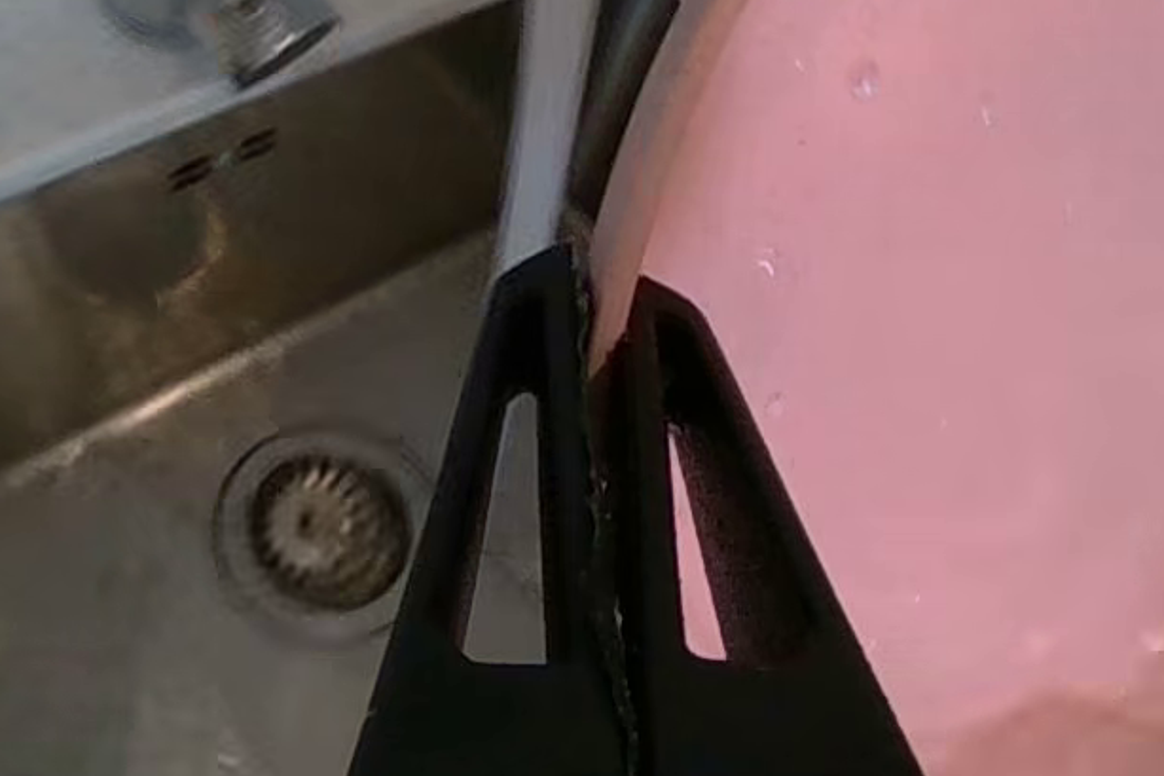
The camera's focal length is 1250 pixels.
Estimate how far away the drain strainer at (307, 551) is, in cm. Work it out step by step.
Physical span ≈ 10.9 cm
Edge pixels: (286, 622), (343, 433)
Span in the image = √((343 − 286)² + (622 − 433)²) = 197 px
Depth = focal length × physical span ÷ span in the image = 1250 × 10.9 ÷ 197 = 69.2 cm
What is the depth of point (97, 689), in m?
0.607
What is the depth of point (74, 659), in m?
0.611
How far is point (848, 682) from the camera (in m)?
0.083
